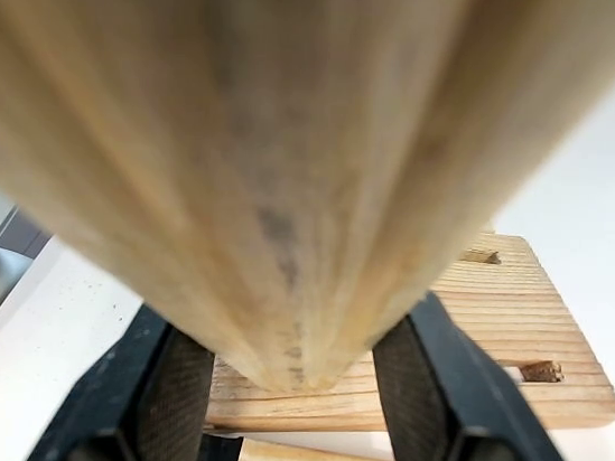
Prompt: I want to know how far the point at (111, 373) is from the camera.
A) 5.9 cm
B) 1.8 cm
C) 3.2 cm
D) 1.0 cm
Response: A

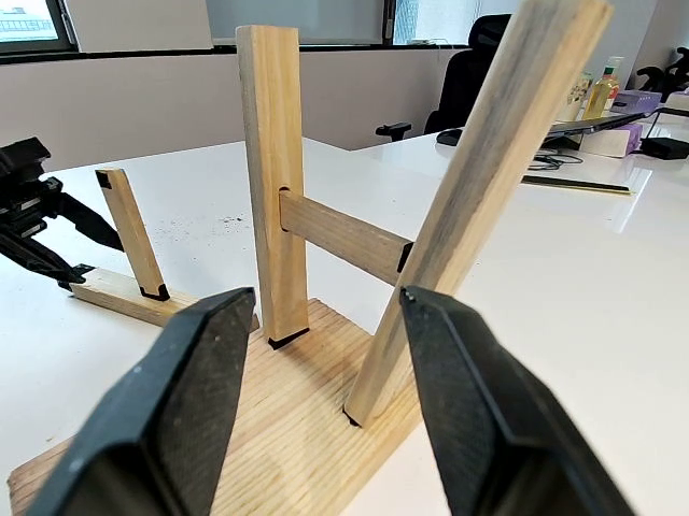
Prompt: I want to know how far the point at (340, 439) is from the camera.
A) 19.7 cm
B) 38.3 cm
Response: A

